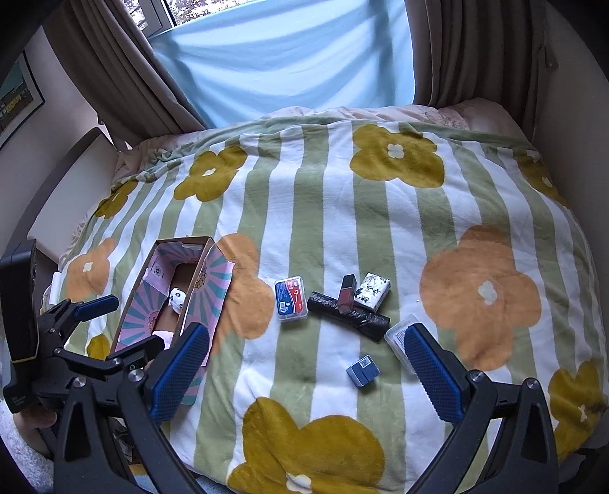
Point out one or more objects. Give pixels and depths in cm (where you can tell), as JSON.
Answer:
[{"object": "small blue box", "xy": [364, 370], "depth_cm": 31.4}, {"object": "clear case", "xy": [399, 336]}]

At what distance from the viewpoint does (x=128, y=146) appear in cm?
90.7

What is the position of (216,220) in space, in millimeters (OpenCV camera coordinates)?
(-231, -100, 568)

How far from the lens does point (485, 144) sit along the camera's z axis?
1.630 feet

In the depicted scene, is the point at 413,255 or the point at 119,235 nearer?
the point at 413,255

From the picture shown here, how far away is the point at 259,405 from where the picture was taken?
314 mm

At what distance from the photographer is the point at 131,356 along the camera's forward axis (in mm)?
122

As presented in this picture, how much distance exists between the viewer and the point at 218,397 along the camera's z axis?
0.336 metres

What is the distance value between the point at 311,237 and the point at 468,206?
1.151ft

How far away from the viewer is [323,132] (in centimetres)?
62.8

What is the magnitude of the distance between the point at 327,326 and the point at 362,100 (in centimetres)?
99.3

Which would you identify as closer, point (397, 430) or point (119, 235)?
point (397, 430)

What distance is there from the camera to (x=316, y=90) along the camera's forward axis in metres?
0.855

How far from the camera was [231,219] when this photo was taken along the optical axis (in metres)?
0.561

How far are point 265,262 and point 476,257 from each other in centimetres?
44.3

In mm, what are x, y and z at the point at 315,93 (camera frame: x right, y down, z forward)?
(50, -759, 869)

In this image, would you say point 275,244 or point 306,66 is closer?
point 275,244

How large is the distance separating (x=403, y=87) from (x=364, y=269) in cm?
91.1
